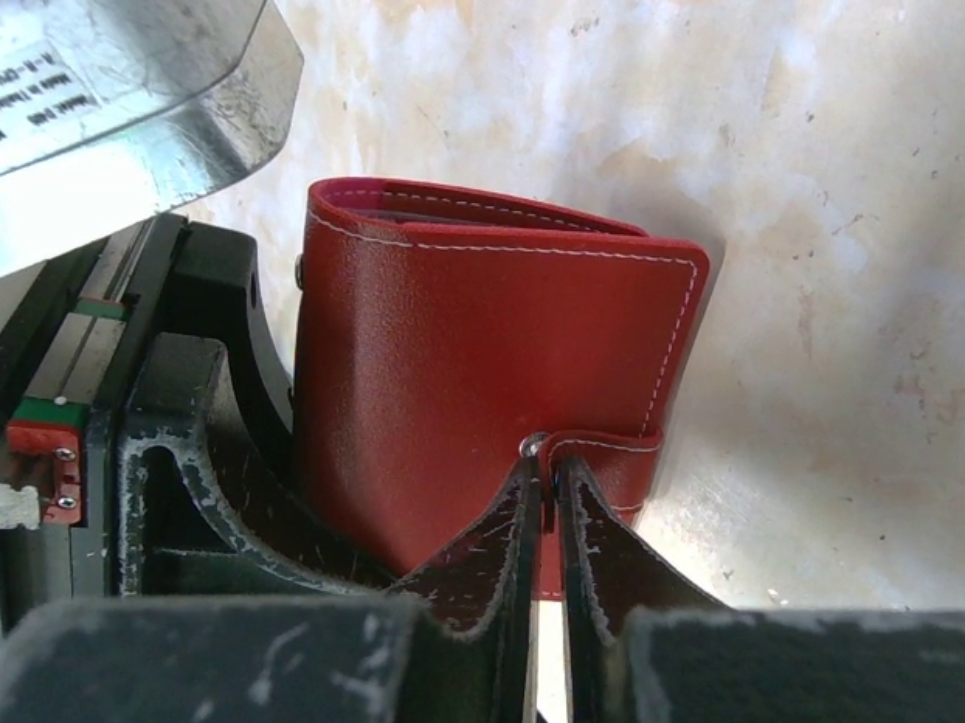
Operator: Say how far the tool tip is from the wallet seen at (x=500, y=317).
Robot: 4.1 centimetres
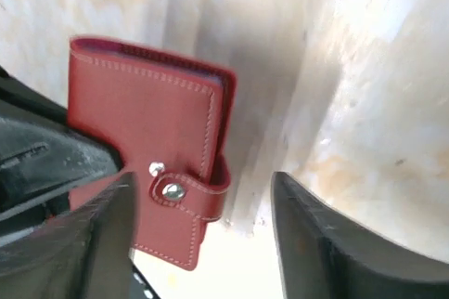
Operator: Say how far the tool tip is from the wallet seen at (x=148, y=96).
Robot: 4.6 centimetres
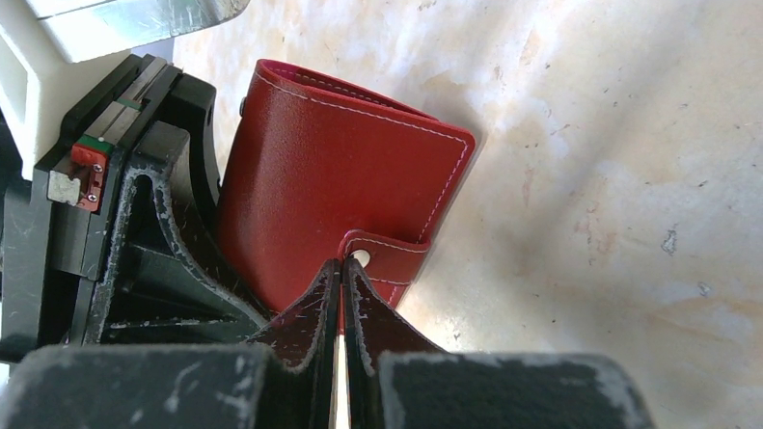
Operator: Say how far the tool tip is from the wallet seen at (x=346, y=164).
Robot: 3.8 centimetres
